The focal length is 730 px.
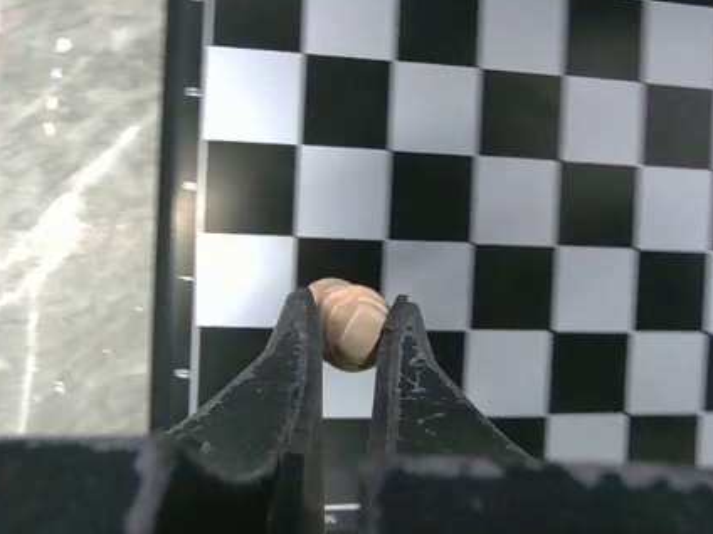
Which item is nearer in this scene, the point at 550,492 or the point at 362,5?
the point at 550,492

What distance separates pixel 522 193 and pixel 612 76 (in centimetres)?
5.7

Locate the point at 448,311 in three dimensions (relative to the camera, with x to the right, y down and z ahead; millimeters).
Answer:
(33, 16, 261)

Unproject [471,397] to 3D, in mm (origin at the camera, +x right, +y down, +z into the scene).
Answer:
(42, 47, 265)

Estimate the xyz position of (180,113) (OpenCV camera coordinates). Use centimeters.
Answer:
(-5.9, -5.2, 24.5)

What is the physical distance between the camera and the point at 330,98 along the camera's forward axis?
0.821 feet

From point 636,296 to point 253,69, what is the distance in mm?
163

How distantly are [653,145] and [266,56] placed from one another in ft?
0.482

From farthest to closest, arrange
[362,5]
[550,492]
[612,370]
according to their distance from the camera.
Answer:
1. [612,370]
2. [362,5]
3. [550,492]

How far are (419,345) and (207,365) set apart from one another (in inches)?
5.96

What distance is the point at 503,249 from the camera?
26.2 cm

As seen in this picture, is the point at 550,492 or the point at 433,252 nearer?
the point at 550,492

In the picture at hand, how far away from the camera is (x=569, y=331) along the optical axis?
0.268 metres

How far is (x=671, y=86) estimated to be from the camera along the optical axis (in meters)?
0.266

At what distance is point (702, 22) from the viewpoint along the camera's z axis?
0.266 metres

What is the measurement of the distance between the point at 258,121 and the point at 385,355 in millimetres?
155

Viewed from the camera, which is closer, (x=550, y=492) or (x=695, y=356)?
(x=550, y=492)

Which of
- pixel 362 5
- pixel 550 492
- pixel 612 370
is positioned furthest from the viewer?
pixel 612 370

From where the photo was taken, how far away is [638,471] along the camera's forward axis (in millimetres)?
33

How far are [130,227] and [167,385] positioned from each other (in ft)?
0.188

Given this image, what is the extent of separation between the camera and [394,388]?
0.096 metres

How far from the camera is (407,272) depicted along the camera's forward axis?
258 millimetres

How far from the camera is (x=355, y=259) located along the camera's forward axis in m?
0.255
